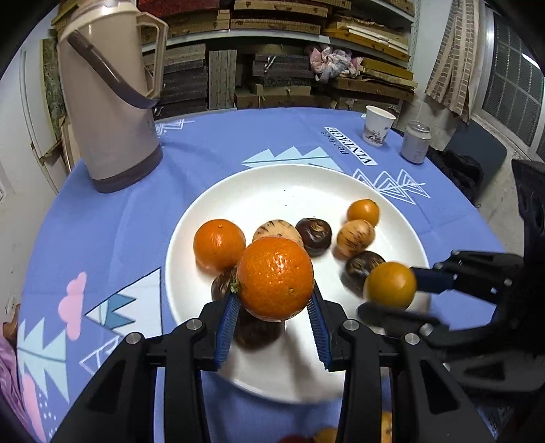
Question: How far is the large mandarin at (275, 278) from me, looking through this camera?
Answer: It's 9.3 centimetres away.

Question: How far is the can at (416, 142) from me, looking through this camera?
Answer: It's 35.0 centimetres away.

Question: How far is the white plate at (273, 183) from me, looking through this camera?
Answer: It's 26.3 centimetres away.

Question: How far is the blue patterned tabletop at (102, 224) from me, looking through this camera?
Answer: It's 23.1 centimetres away.

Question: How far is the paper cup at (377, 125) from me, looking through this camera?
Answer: It's 38.3 centimetres away.

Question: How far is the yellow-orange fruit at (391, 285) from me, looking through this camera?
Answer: It's 11.3 centimetres away.

